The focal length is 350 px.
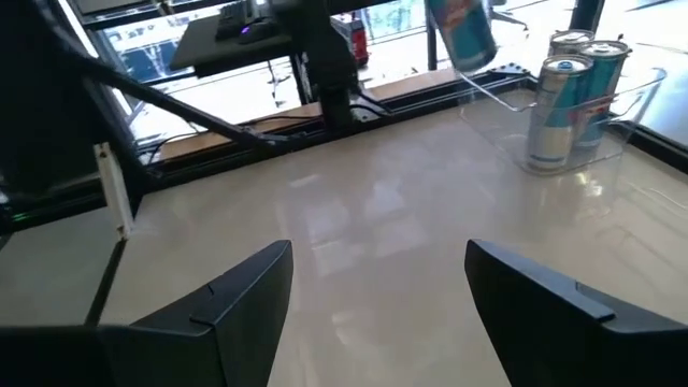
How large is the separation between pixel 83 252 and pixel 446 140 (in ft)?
1.912

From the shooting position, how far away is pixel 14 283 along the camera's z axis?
0.480 m

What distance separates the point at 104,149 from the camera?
534 millimetres

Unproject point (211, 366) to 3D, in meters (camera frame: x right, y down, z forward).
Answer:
(-0.023, 0.029, 0.058)

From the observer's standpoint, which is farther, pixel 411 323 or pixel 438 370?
pixel 411 323

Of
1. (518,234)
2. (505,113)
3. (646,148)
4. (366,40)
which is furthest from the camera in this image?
(366,40)

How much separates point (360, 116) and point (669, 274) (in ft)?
1.549

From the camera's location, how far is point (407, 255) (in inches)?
15.90

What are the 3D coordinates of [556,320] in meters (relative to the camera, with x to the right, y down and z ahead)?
(0.039, 0.024, 0.066)

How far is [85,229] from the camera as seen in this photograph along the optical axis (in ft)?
1.805

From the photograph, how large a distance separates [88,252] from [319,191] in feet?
1.150

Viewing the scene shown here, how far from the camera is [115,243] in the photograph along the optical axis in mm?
510

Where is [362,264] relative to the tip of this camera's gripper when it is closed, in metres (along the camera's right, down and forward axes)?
(0.004, 0.063, 0.294)

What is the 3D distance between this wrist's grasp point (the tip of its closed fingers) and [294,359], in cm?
26.7

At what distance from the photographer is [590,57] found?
407 millimetres

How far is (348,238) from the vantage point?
439 millimetres

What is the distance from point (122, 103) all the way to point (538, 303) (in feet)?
2.191

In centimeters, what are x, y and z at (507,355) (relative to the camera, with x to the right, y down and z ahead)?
(3.8, 3.9, 8.3)

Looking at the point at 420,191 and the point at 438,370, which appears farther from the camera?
the point at 420,191

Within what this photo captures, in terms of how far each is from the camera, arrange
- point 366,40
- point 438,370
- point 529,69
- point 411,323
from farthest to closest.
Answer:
point 366,40 > point 529,69 > point 411,323 > point 438,370

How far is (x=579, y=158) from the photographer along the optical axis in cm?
47.7

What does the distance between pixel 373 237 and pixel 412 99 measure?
35.8cm

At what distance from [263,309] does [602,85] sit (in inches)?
19.41

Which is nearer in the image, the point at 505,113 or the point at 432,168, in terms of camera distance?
the point at 432,168

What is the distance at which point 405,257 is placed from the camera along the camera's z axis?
0.402 m

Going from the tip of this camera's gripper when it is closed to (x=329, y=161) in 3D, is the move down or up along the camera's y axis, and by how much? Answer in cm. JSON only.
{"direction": "up", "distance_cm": 7.3}

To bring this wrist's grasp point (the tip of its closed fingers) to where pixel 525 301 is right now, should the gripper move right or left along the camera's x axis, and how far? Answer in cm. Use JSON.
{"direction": "right", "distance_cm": 2.8}
